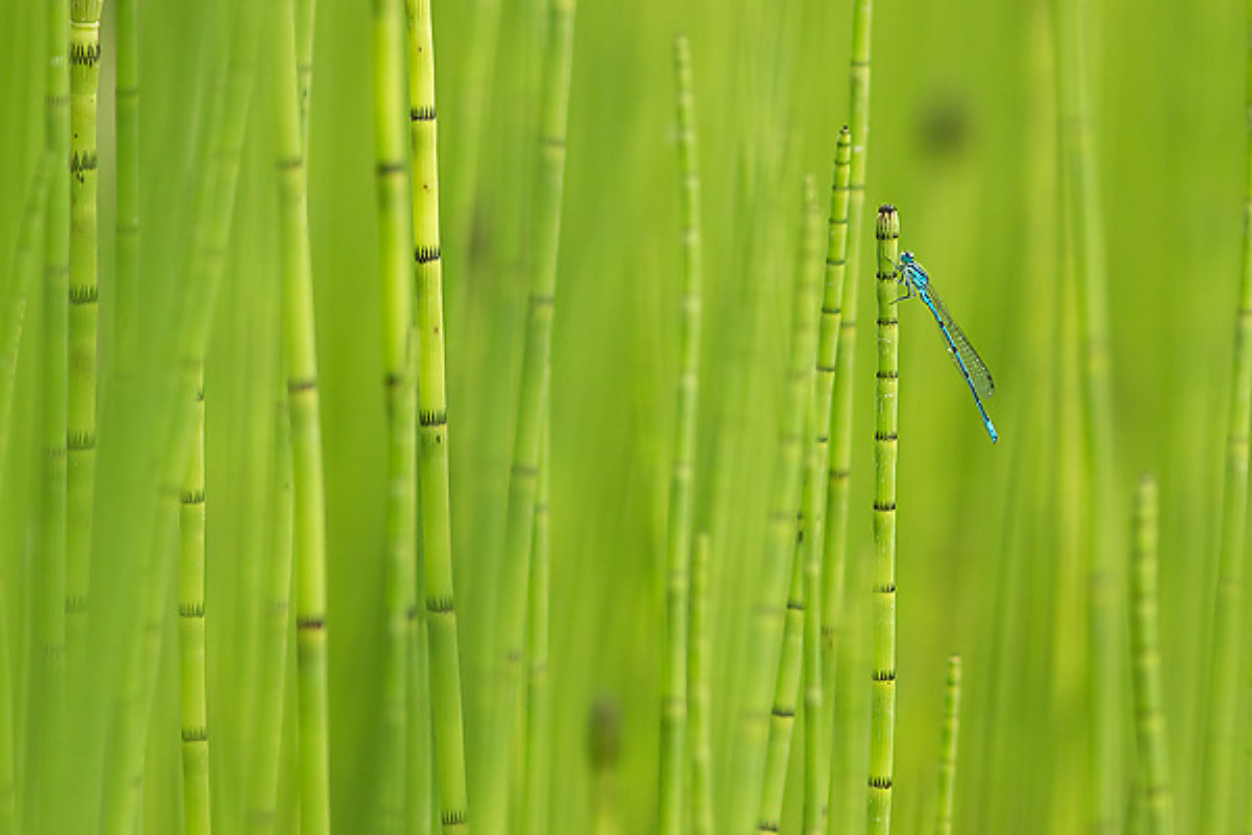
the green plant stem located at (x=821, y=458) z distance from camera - 36.7 cm
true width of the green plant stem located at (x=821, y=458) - 0.4 cm
